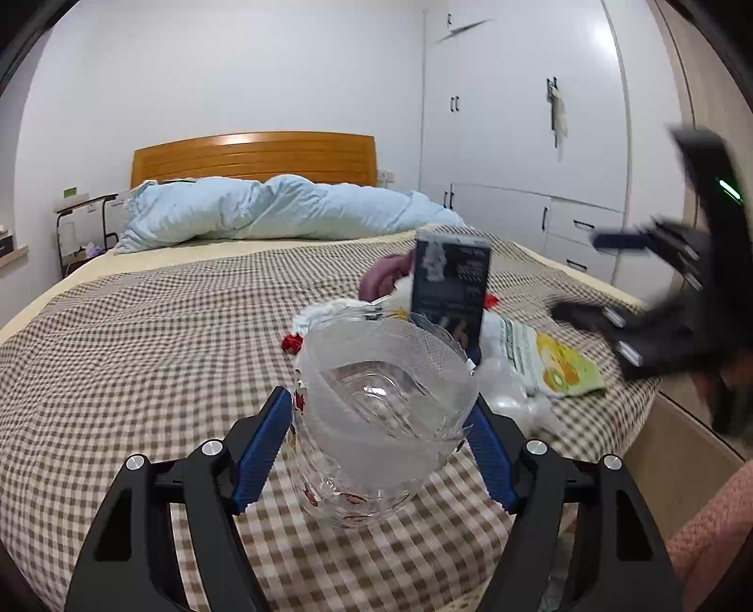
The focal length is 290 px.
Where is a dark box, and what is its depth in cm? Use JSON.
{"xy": [449, 287], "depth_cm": 21.9}
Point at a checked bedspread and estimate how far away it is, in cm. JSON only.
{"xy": [141, 339], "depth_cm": 30.3}
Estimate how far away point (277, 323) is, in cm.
37.0
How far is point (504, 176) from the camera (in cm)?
145.4
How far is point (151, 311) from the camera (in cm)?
37.9
